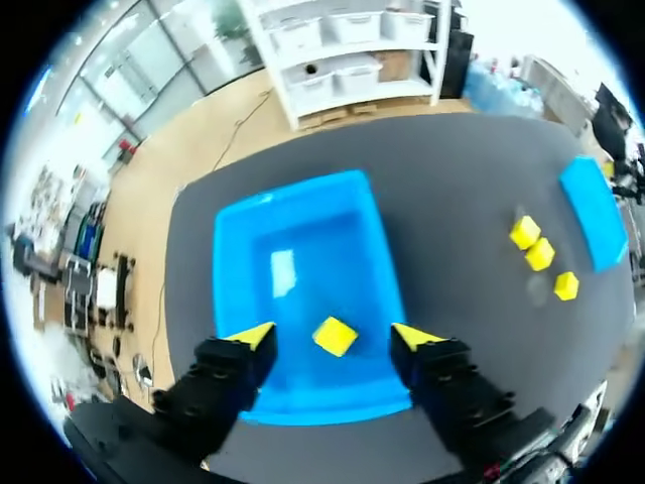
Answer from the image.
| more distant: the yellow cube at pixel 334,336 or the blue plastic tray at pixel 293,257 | blue plastic tray |
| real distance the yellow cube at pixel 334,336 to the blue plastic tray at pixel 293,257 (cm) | 11.0 |
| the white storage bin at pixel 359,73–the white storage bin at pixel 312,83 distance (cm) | 29.9 |
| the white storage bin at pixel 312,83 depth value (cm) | 100.9 |
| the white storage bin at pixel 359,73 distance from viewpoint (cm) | 99.0 |
